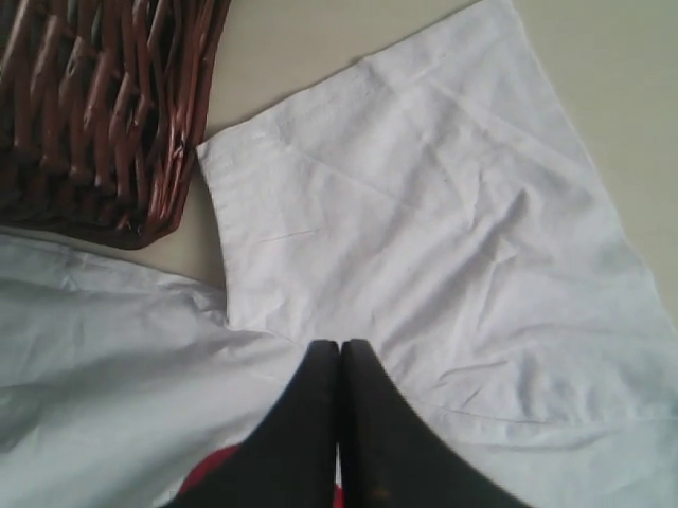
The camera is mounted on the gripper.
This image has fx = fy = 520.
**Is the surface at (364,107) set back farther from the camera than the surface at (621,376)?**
Yep.

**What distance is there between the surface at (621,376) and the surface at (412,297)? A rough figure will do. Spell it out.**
Ninety-five millimetres.

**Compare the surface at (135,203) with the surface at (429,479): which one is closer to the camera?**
The surface at (429,479).

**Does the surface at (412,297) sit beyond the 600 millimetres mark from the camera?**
Nope.

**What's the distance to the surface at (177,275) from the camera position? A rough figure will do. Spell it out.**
Two hundred seventy-seven millimetres.

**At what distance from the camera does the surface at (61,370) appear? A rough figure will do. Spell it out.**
Two hundred seventy-nine millimetres.

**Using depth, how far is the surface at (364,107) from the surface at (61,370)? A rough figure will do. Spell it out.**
Two hundred twelve millimetres.

